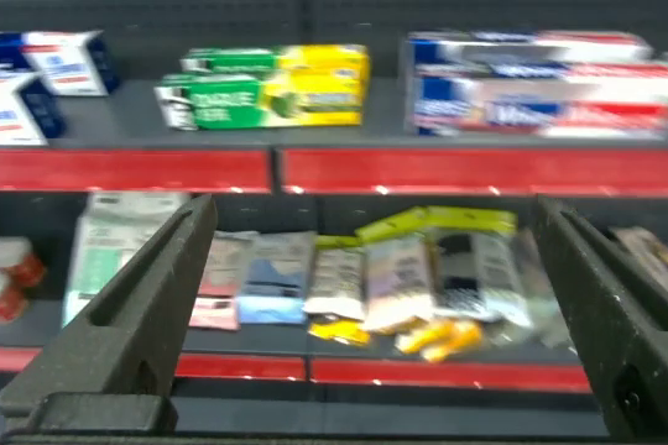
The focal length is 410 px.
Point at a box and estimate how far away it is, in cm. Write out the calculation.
Position in the image: (0, 105)
Edges: (4, 72), (4, 144)
Size in pixels = 144 - 72 = 72 px
True size ≈ 6.7 cm
Distance from the camera = focal length * true size / size in pixels = 410 * 6.7 / 72 = 38.2 cm
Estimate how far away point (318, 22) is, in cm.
58.5
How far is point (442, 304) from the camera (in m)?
0.630
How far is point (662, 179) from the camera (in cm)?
37.0
